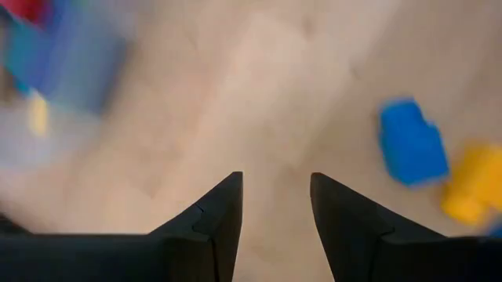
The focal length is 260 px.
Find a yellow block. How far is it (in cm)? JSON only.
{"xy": [468, 188], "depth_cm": 17.6}
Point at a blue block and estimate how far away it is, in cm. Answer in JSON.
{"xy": [412, 149], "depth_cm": 17.5}
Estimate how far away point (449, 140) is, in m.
0.200
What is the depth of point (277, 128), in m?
0.217
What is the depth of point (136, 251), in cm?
3.5
